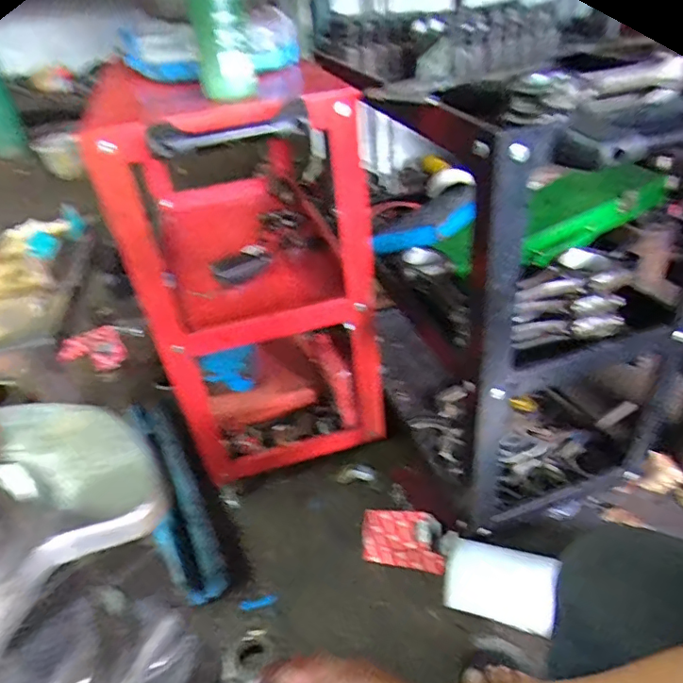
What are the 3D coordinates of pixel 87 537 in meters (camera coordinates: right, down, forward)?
(-0.100, 0.077, 0.206)

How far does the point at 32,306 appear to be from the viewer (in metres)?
1.067

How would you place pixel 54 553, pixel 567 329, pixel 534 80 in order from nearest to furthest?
pixel 54 553
pixel 534 80
pixel 567 329

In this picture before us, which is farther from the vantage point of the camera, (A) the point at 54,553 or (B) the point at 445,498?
(B) the point at 445,498

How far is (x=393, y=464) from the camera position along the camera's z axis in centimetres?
100.1

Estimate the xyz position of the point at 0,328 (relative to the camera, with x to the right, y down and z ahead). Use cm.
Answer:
(-70.4, -2.6, 108.6)

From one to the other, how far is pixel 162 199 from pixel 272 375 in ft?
1.727

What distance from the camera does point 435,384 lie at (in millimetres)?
1127

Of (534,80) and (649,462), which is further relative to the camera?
(649,462)

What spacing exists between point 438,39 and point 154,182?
0.765 m

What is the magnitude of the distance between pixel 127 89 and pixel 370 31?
400 millimetres

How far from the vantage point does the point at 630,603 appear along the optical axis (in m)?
0.375

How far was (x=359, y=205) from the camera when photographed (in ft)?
2.482

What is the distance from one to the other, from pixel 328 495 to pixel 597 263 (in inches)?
24.88

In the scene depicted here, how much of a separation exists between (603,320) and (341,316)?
1.264 ft

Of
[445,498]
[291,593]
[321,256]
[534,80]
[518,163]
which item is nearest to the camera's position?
[518,163]

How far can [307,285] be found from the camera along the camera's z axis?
0.999 metres

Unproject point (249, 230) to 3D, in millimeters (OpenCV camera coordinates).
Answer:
(-207, -250, 1184)

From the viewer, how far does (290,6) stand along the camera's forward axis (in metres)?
1.454

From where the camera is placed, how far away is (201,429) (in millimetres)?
888

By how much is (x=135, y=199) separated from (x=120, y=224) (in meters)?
0.038

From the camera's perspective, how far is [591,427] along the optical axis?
99.3cm

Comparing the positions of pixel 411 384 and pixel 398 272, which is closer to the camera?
pixel 398 272
